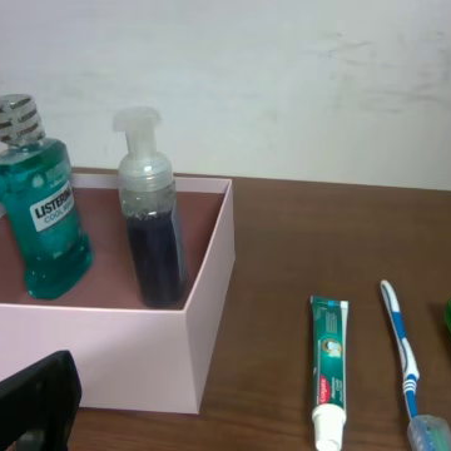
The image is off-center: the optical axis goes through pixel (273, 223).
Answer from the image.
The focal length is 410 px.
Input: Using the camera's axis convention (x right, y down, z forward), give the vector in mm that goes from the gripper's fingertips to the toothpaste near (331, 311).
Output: [50, 40, 254]
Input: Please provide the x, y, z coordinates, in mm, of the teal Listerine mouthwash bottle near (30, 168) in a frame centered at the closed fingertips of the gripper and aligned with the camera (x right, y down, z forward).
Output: [-192, -79, 225]
